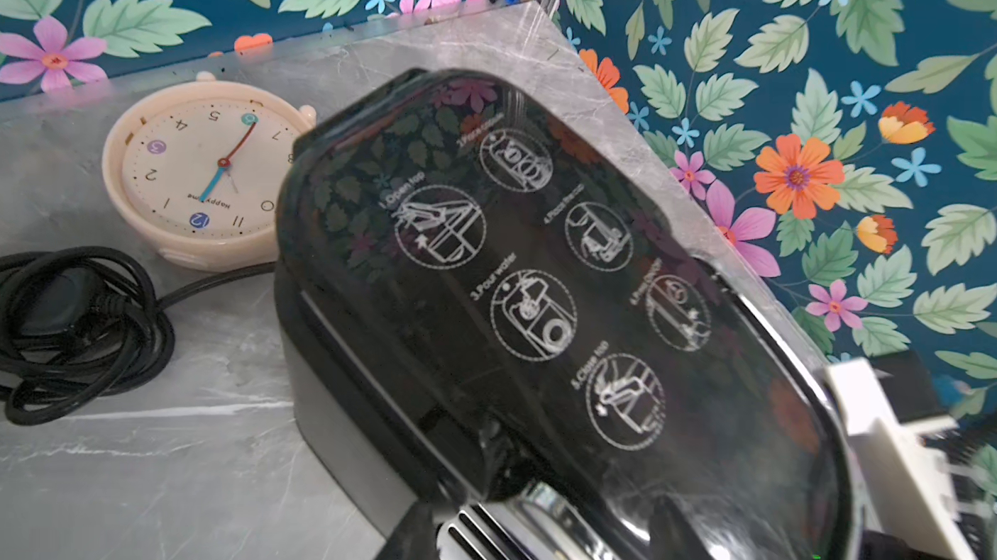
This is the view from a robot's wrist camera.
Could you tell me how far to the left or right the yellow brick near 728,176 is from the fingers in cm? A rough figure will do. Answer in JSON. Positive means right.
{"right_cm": null}
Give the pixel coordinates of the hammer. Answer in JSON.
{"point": null}
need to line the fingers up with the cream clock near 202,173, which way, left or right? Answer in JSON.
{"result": "left"}
